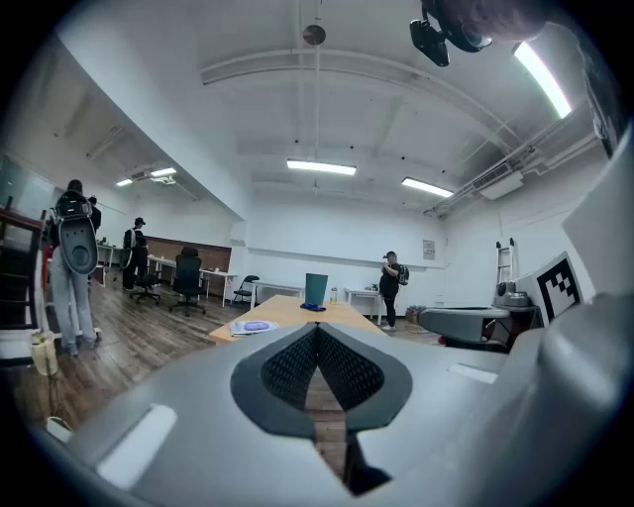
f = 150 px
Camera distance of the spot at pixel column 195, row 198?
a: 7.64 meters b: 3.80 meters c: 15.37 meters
b
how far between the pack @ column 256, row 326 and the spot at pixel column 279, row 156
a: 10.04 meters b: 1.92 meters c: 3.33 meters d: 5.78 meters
c
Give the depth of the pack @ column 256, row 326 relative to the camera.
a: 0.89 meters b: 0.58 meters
b
